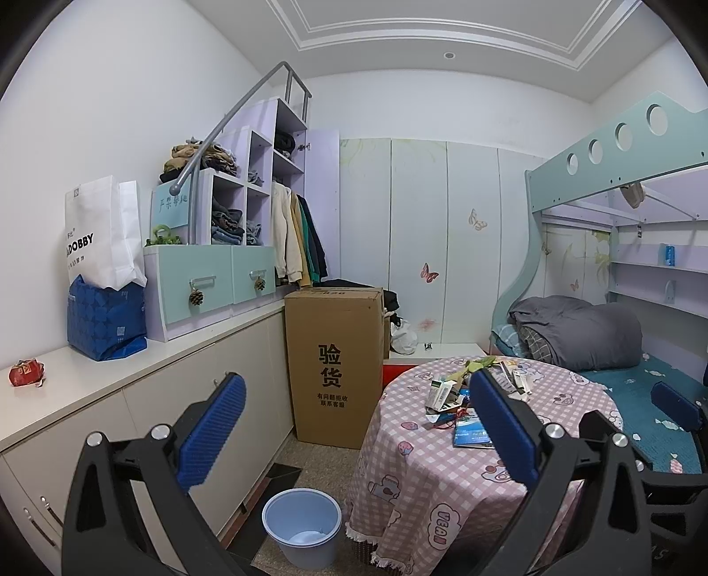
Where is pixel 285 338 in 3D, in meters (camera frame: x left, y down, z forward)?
(0.349, 0.209, 1.294)

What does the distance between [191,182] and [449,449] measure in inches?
42.11

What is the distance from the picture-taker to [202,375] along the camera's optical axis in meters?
0.699

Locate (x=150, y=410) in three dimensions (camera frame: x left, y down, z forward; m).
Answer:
(0.502, 0.279, 0.479)

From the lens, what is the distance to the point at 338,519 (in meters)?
0.599

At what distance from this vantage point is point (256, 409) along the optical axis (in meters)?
1.006

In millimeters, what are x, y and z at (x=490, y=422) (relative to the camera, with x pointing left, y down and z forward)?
(-51, 48, 87)

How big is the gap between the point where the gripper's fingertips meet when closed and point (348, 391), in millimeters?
1210

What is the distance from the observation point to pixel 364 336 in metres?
1.209

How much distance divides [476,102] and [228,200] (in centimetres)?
193.5

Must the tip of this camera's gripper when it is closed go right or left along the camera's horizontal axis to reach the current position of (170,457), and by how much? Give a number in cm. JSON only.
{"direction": "left", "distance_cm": 5.6}

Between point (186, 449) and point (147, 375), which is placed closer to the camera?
point (186, 449)

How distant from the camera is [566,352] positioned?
41.86 inches

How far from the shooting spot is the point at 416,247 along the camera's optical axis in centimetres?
180.4

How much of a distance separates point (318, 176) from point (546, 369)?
1.742 m

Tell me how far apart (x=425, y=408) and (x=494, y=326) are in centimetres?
150.7

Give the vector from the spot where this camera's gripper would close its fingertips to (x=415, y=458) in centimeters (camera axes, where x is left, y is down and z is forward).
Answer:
(-9.1, 21.4, 22.7)

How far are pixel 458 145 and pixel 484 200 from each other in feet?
1.462

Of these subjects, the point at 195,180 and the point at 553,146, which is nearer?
the point at 195,180

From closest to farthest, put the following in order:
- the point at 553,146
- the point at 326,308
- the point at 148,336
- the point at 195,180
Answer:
the point at 148,336, the point at 195,180, the point at 326,308, the point at 553,146

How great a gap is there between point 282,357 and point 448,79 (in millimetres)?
2340

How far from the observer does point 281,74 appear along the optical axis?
1.721 m

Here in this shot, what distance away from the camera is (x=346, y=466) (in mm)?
1155

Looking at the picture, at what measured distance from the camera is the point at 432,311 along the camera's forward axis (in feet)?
6.061

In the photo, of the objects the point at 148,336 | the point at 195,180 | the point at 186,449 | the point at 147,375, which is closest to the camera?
the point at 186,449

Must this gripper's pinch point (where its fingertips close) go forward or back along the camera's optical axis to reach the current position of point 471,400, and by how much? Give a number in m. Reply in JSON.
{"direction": "back", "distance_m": 0.025}

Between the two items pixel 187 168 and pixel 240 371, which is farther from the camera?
pixel 240 371
